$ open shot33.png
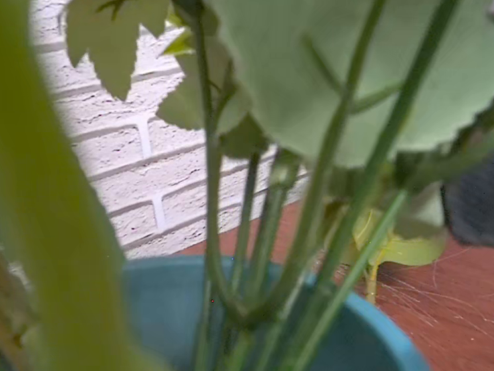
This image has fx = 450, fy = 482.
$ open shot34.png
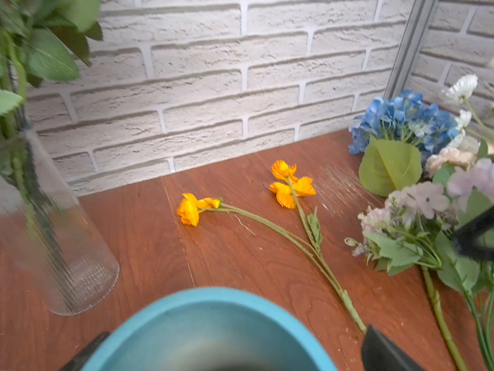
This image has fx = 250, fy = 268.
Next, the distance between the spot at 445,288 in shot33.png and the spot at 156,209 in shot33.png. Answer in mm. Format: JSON {"result_mm": 340}
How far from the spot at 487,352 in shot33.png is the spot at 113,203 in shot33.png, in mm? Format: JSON {"result_mm": 406}
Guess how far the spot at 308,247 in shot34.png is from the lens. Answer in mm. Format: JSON {"result_mm": 362}
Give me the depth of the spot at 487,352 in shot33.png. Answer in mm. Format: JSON {"result_mm": 376}
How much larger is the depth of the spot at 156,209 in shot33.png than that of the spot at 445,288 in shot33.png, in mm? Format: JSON {"result_mm": 99}
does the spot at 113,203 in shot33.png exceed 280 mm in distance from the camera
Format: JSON {"result": true}
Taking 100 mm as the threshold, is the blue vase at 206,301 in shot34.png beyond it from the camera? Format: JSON {"result": false}
